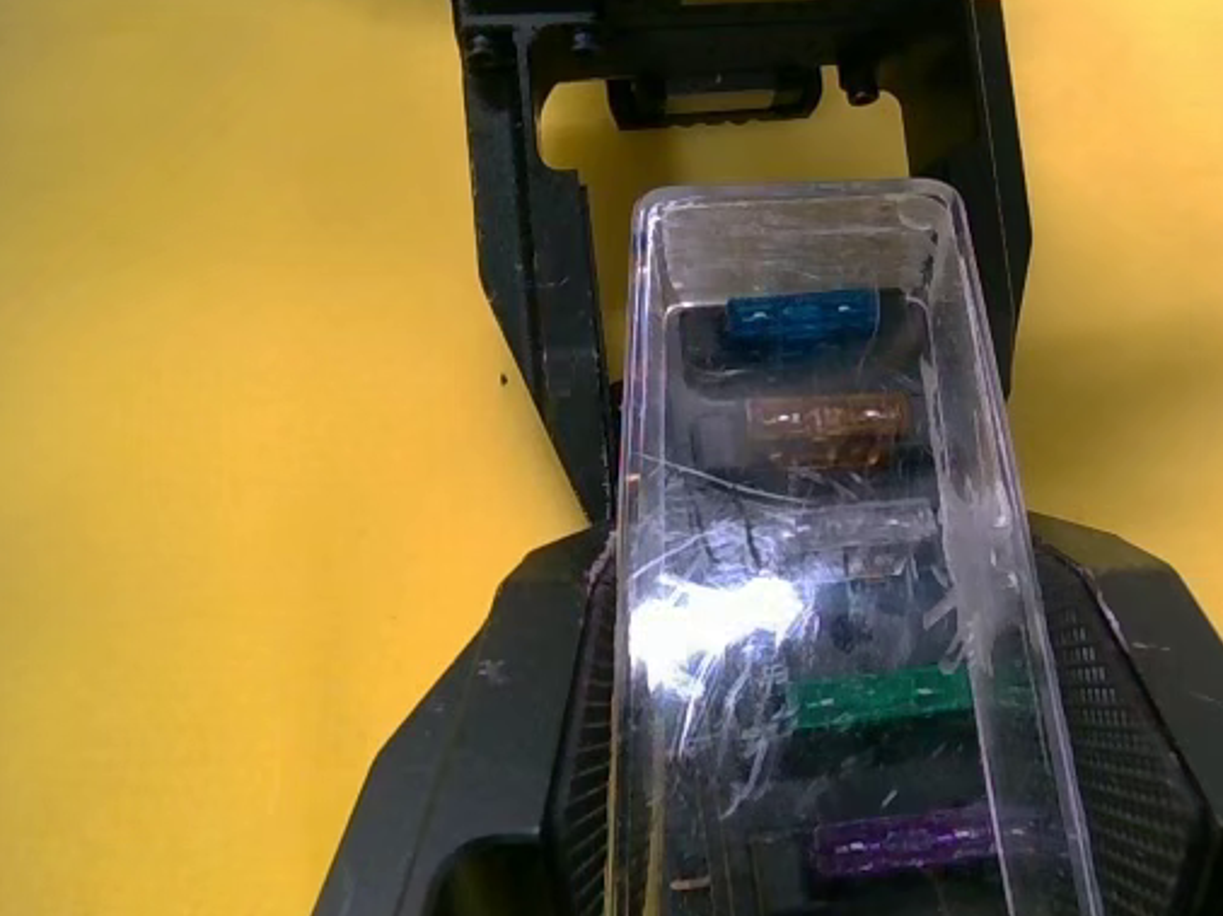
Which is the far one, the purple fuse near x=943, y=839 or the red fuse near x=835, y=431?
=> Looking at the purple fuse near x=943, y=839 and the red fuse near x=835, y=431, the one further back is the red fuse.
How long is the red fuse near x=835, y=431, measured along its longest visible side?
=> The estimate for the length of the red fuse near x=835, y=431 is 17 mm.
